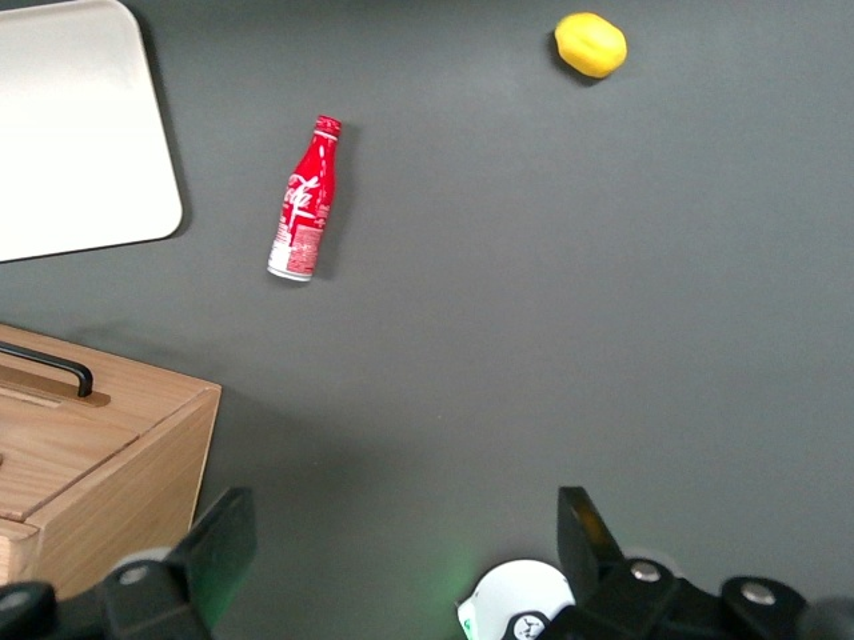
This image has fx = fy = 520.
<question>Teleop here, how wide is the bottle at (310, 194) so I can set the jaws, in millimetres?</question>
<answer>51</answer>
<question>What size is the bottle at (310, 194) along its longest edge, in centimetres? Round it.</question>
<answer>19</answer>
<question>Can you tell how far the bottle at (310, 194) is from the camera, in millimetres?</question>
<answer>571</answer>
